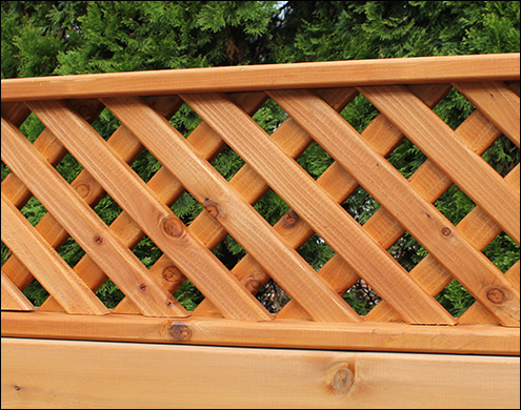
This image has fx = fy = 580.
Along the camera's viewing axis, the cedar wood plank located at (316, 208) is 69 centimetres out.
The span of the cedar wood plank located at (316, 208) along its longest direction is 42 centimetres.
